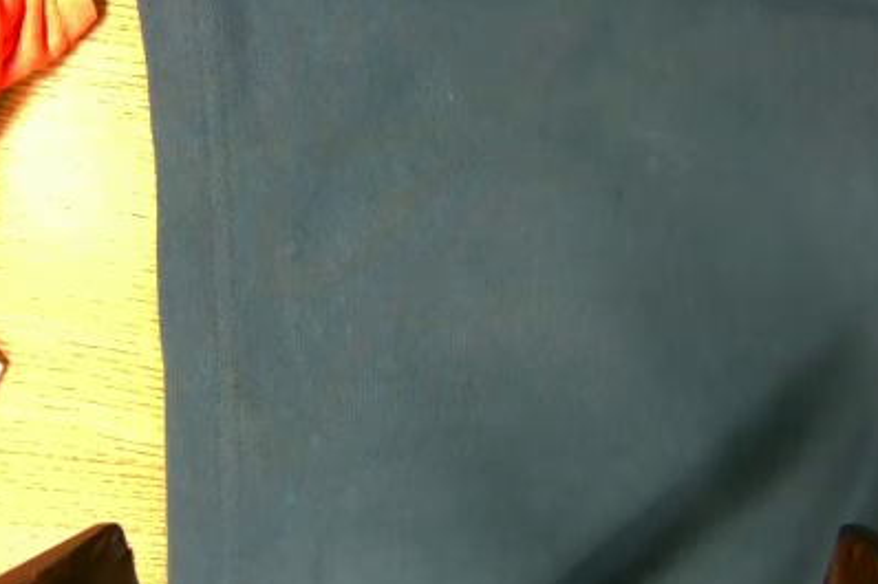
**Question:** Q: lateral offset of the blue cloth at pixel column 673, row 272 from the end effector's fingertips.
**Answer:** From here, 6.2 cm to the right.

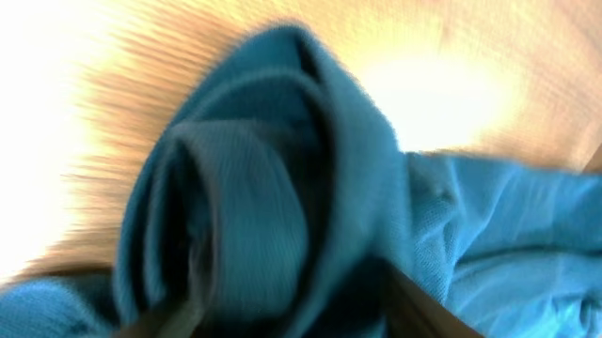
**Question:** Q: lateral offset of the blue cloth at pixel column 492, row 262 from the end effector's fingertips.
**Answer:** From here, 14.1 cm to the right.

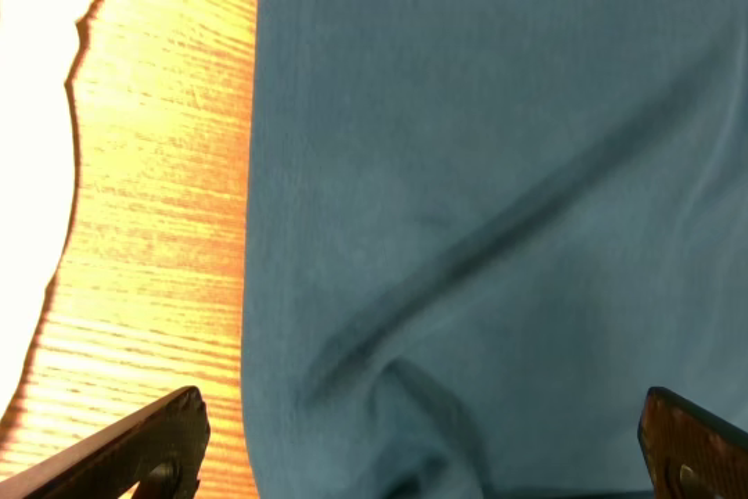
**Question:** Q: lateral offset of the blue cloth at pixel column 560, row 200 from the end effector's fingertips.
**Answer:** From here, 6.8 cm to the right.

